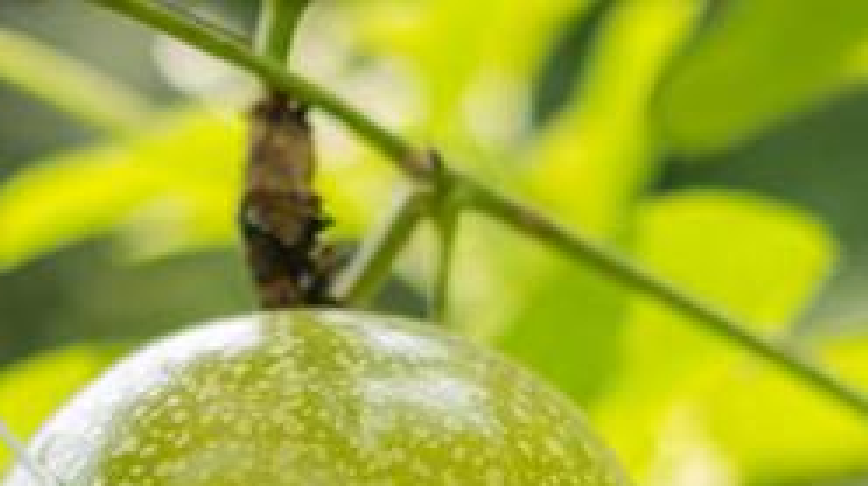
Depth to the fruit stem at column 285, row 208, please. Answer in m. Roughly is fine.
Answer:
0.33 meters
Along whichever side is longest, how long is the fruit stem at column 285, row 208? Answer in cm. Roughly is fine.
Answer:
2 centimeters
